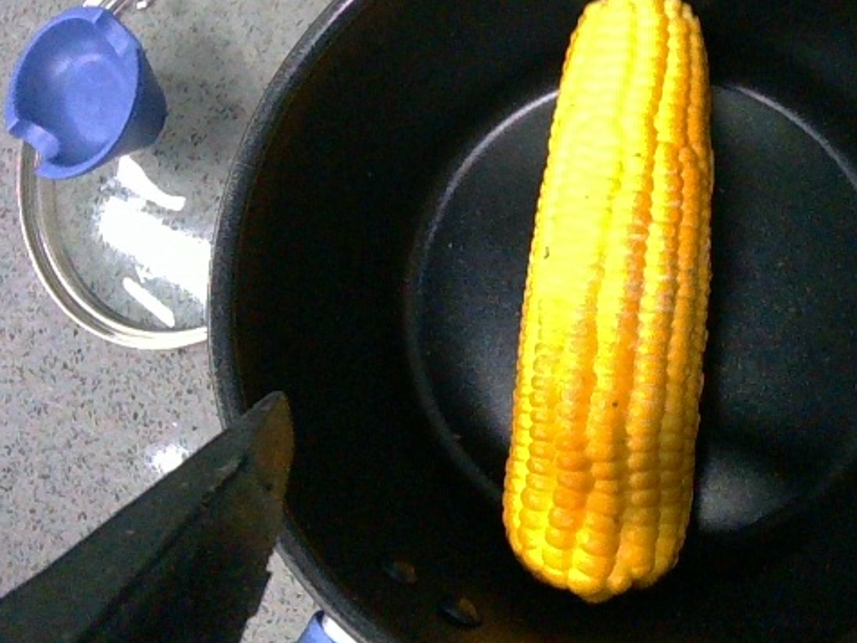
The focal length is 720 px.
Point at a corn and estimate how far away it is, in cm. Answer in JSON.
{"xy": [613, 332], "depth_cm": 17.6}
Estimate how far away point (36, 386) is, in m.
0.30
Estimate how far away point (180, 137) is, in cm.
29.9
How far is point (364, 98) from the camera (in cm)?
19.4
